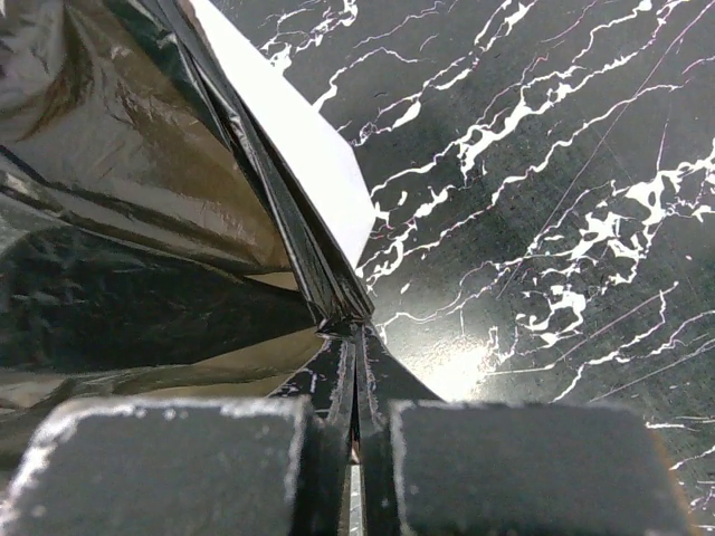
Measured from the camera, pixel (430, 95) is 33.1 cm away.
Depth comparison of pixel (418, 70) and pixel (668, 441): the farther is pixel (418, 70).
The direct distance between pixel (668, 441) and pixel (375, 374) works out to 28.0 cm.
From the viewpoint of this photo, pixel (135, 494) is 3.1 cm away.
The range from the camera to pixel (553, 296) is 30.1 cm.
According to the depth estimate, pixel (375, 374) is 9.5 cm from the camera.
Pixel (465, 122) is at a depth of 32.2 cm.
